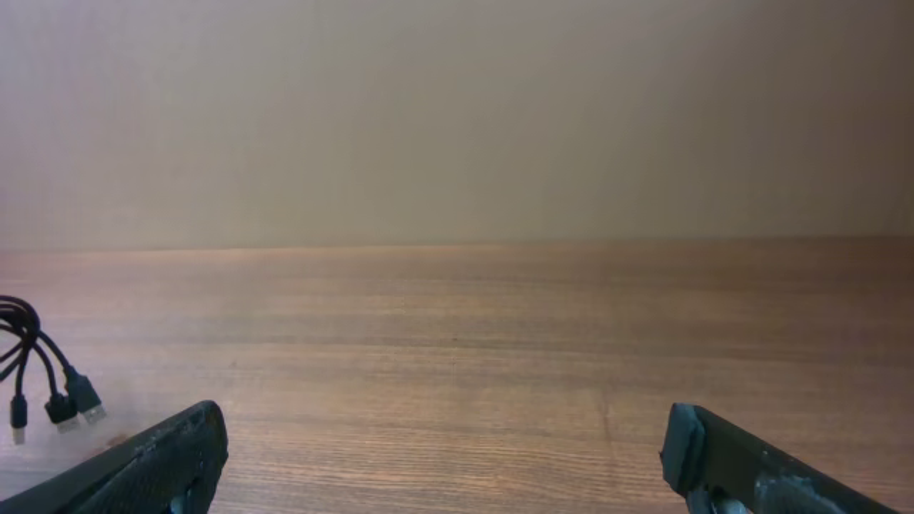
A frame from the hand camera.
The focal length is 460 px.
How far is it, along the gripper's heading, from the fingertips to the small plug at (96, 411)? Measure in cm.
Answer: Roughly 21.6 cm.
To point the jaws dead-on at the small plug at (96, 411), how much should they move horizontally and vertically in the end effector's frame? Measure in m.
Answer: Move the gripper 0.294 m left and 0.202 m down.
